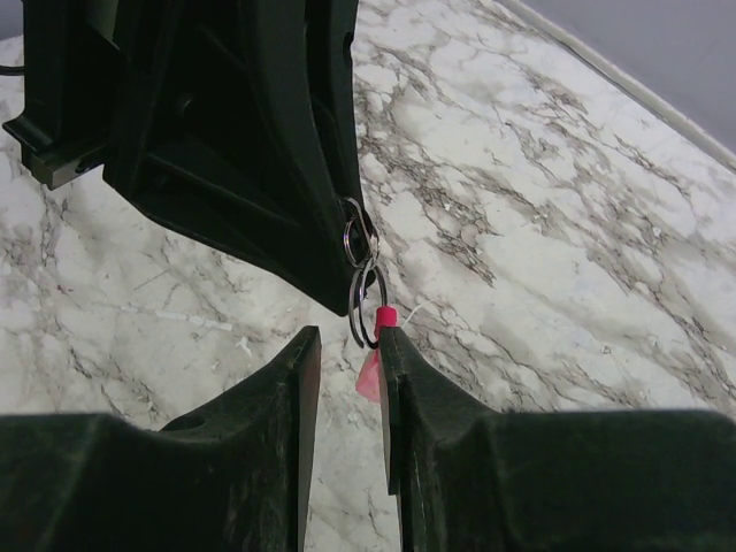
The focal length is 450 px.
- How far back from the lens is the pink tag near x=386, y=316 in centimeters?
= 16
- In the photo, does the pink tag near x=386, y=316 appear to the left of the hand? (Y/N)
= N
